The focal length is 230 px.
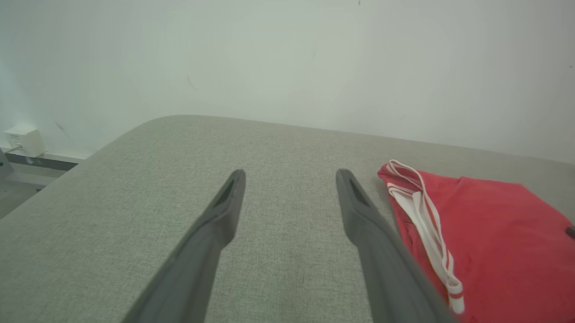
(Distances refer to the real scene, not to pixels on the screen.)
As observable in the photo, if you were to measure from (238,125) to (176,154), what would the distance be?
0.145m

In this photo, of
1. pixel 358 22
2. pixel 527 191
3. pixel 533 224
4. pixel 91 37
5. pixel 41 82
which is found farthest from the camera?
pixel 41 82

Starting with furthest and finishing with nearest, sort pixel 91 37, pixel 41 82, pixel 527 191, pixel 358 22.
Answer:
pixel 41 82 > pixel 91 37 > pixel 358 22 > pixel 527 191

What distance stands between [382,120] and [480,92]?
0.816 feet

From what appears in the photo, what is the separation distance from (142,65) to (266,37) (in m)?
0.341

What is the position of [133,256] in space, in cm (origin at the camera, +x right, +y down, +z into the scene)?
(-13.5, 8.3, 19.1)

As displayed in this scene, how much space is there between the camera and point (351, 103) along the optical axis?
60.8 cm

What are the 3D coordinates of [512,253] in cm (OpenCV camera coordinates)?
(19.3, 7.9, 18.1)

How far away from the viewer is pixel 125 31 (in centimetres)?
56.1

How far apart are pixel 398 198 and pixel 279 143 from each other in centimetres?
20.2

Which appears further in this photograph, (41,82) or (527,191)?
(41,82)

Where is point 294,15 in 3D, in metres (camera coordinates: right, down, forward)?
(0.018, -0.336, 0.523)

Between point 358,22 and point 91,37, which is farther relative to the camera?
point 91,37

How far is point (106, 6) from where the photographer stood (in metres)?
0.536

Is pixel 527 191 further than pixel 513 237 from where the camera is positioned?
Yes

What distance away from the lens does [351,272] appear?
7.64 inches

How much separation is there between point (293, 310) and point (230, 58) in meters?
0.575

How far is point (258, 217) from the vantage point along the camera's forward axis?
236 millimetres

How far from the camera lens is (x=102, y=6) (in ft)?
1.757

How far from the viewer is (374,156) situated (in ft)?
1.198

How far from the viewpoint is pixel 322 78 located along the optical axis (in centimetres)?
58.4

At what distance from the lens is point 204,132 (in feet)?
1.328

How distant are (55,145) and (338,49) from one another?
0.962m
